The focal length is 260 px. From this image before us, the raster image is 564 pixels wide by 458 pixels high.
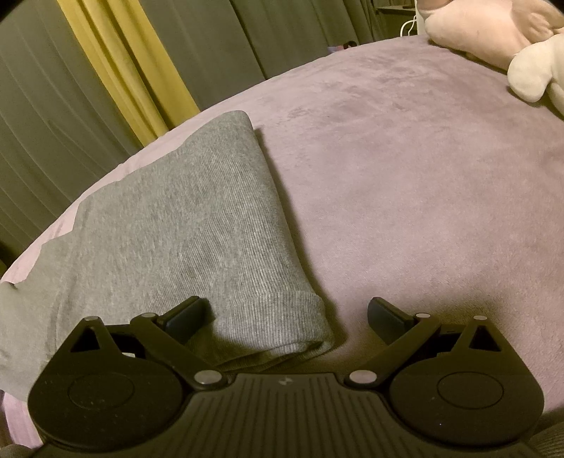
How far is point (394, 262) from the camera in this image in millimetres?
153

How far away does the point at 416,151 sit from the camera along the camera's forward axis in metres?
0.20

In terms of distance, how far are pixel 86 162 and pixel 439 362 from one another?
134.1cm

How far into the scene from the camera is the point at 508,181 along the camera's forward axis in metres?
0.15

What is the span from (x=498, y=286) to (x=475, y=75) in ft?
1.03

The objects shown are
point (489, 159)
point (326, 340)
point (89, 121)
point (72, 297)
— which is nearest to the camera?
point (326, 340)

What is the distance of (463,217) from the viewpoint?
0.497 ft

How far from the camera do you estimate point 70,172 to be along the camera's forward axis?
0.90 m

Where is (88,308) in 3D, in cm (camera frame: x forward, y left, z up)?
(19.8, 19.4, -6.7)

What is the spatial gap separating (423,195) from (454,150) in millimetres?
62

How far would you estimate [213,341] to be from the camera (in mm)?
138

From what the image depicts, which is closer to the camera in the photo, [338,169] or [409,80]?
[338,169]

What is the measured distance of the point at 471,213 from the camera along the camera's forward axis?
150 mm

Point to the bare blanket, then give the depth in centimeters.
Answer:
(405, 176), 18.7 centimeters

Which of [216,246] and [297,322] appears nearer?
[297,322]

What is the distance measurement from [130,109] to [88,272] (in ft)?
3.13

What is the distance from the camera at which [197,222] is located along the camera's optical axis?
0.679ft

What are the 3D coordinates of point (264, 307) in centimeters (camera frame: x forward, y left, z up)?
(14.4, 1.3, -3.7)
